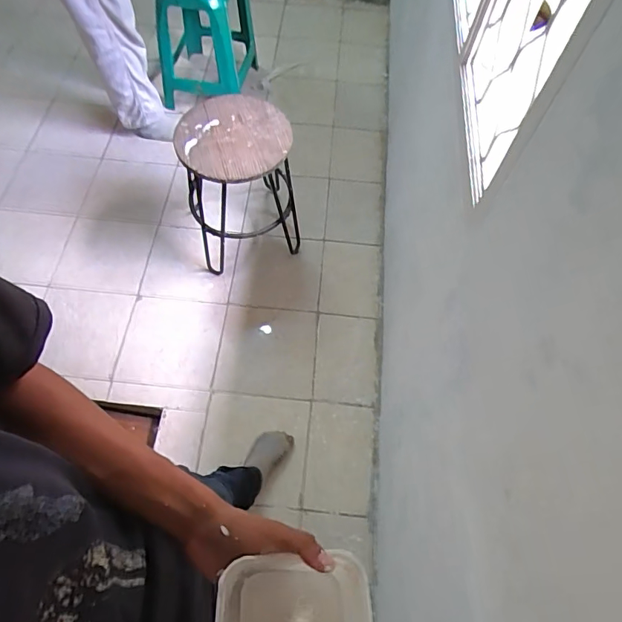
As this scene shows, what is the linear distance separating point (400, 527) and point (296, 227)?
97.5 cm

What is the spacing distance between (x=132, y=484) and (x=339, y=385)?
1.048 metres

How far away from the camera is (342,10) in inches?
92.81

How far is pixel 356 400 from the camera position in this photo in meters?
1.396

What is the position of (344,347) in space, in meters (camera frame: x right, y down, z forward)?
(0.105, 0.114, 1.483)

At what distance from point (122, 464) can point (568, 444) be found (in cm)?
49.1

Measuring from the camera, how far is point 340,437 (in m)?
1.343

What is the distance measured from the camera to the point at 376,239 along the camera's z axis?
65.64 inches

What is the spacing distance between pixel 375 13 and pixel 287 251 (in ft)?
5.147

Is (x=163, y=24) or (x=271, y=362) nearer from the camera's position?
(x=271, y=362)

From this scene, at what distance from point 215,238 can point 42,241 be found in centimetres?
70.5

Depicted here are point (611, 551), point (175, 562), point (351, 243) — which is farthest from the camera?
point (351, 243)

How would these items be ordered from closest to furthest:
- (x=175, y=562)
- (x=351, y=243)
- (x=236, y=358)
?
(x=175, y=562), (x=236, y=358), (x=351, y=243)

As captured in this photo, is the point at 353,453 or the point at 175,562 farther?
the point at 353,453

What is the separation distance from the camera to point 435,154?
160.6cm

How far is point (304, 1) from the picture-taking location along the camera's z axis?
7.393 feet

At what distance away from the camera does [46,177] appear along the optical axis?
175.3 centimetres

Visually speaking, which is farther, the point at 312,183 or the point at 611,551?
the point at 312,183

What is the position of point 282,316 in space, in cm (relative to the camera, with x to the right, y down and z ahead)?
(-9.5, 1.9, 152.5)

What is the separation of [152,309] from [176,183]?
53.1 centimetres

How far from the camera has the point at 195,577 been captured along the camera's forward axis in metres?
0.454

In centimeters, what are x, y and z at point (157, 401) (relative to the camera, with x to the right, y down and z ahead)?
(-45.3, 26.6, 136.8)

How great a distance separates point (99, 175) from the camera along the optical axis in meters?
1.730
